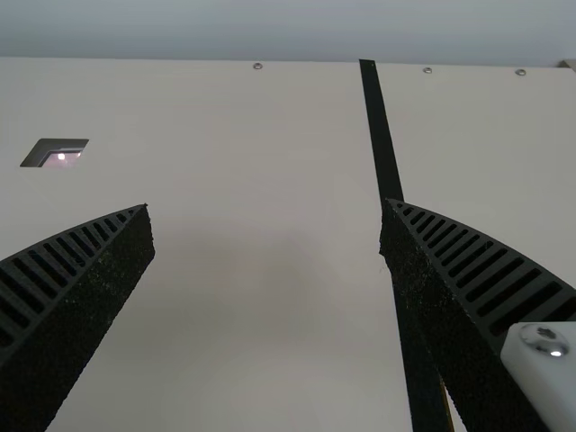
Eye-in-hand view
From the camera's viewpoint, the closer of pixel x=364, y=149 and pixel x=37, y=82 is pixel x=364, y=149.
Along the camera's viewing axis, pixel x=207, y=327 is 0.289 meters out.
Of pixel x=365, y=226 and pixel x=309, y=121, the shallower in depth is pixel x=365, y=226.
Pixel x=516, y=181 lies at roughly 0.393 meters from the camera.
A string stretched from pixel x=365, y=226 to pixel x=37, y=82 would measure 0.518 meters.
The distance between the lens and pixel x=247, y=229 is 0.350 meters.
